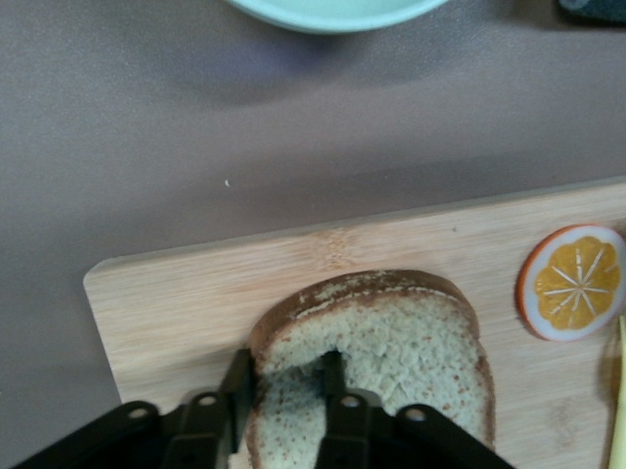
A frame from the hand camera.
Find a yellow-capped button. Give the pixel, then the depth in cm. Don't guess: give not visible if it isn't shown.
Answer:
not visible
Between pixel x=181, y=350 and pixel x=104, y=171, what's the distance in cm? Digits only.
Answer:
8
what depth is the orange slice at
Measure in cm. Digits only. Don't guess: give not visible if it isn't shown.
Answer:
18
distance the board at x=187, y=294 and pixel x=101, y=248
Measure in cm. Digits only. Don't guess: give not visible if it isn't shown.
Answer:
4
